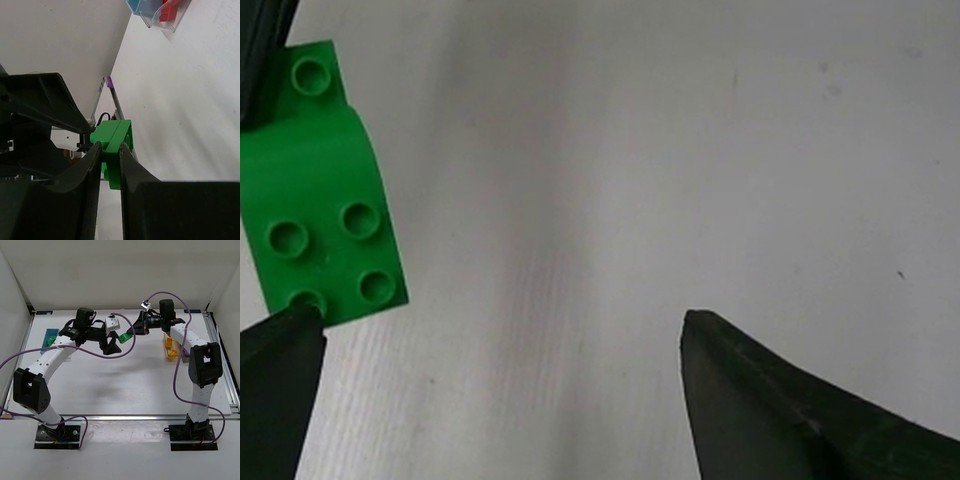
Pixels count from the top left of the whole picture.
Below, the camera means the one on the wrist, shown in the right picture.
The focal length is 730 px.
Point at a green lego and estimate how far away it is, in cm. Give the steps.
Location: (325, 210)
Endpoints: (271, 66), (348, 321)
Apparent span = sqrt((348 - 271)^2 + (321 - 66)^2) = 266 px
True span ≈ 6.1 cm
Distance from the camera = focal length * true span / apparent span = 730 * 6.1 / 266 = 16.7 cm
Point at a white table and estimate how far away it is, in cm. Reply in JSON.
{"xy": [724, 89], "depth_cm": 41.1}
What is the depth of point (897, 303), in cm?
37.8
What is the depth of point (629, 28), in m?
0.421
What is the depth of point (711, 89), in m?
0.411
